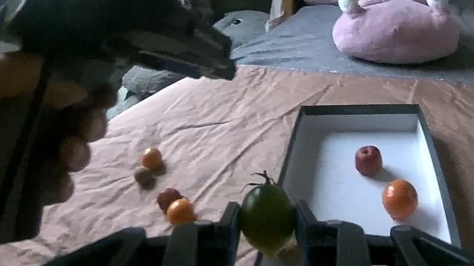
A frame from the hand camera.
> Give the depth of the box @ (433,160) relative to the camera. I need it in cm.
Looks like 33.7 cm.
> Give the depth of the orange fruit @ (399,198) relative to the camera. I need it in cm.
Looks like 29.9 cm.
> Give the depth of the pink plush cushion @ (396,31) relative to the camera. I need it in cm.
Looks like 60.7 cm.
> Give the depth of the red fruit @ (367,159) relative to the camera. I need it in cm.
Looks like 36.5 cm.
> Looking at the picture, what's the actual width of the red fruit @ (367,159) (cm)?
The red fruit @ (367,159): about 3.4 cm.
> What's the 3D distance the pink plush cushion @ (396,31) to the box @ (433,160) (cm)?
Estimated: 37.3 cm.
